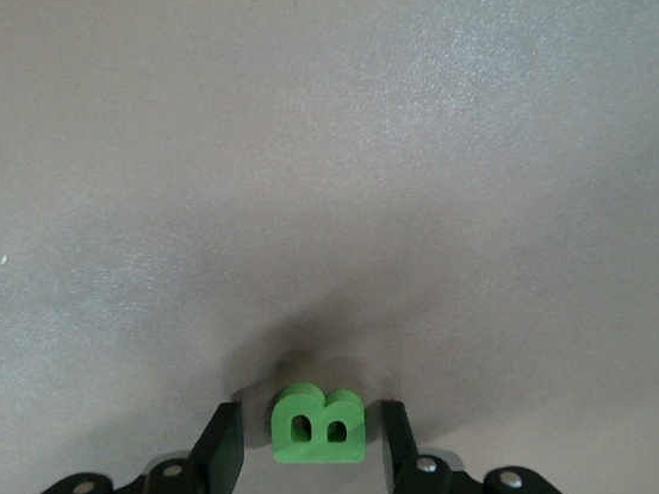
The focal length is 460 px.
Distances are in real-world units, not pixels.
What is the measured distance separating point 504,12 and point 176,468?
0.511 ft

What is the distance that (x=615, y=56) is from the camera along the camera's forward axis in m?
0.137

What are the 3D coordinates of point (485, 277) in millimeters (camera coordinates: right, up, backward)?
(51, -10, -148)

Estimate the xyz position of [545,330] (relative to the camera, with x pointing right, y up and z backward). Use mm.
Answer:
(72, -28, -150)

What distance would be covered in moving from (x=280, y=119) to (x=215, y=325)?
0.231 ft

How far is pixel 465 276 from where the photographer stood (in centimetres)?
14.9

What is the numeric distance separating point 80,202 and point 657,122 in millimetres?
184

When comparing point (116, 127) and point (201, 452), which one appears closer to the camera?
point (201, 452)

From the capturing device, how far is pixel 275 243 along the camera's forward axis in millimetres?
150

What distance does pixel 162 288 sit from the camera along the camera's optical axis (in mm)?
153

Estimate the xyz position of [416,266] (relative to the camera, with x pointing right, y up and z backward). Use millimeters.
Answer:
(28, -6, -149)

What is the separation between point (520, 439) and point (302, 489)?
0.079 metres

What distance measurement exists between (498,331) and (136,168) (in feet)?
0.423

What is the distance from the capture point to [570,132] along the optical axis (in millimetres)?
141

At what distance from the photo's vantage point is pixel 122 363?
15.8 centimetres

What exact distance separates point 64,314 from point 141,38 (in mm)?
93

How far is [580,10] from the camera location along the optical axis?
0.136 meters

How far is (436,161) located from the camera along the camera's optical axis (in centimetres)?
14.4

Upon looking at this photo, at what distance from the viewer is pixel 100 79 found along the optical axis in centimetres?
14.4

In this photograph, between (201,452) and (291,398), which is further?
(291,398)

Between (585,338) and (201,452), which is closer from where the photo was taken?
(201,452)
